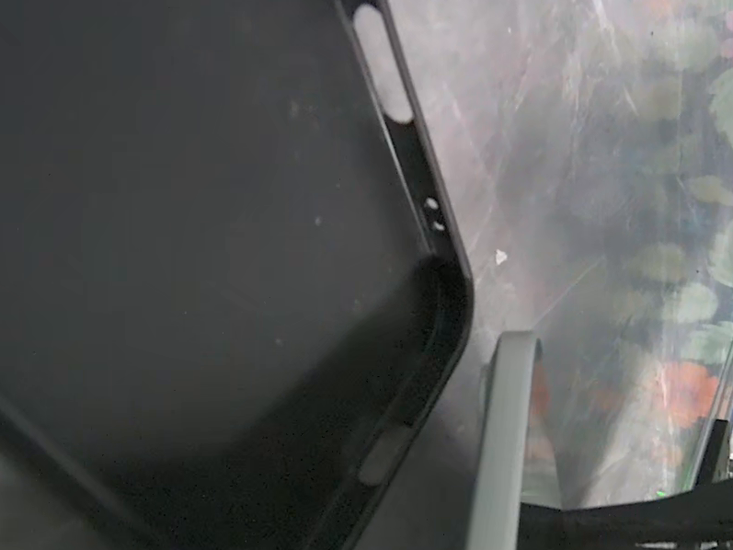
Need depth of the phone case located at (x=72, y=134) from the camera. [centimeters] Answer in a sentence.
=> Looking through the camera, the phone case located at (x=72, y=134) is about 7.7 cm away.
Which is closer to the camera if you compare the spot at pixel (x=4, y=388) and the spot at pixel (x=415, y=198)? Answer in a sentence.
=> When the spot at pixel (x=4, y=388) and the spot at pixel (x=415, y=198) are compared by distance to the camera, the closer is the spot at pixel (x=4, y=388).
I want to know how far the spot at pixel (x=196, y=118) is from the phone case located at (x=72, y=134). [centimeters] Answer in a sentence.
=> The spot at pixel (x=196, y=118) and the phone case located at (x=72, y=134) are 1.6 cm apart.
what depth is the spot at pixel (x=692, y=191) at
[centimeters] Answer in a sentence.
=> The distance from the camera to the spot at pixel (x=692, y=191) is 33.8 cm.
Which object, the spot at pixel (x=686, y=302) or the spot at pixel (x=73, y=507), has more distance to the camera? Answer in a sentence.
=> Of the spot at pixel (x=686, y=302) and the spot at pixel (x=73, y=507), the one sitting further away is the spot at pixel (x=686, y=302).
